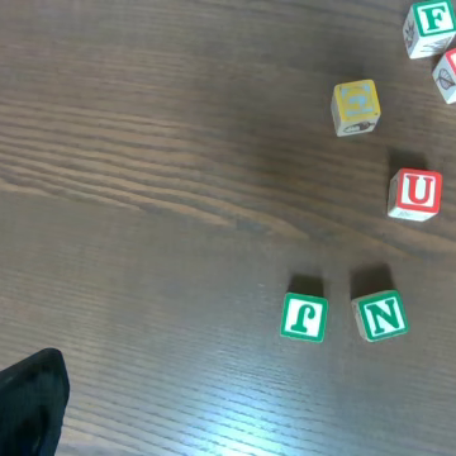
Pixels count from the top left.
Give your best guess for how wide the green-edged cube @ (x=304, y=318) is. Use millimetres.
about 31 millimeters
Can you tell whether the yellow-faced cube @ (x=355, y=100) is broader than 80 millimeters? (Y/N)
N
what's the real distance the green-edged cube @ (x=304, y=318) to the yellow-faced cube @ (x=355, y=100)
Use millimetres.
about 166 millimeters
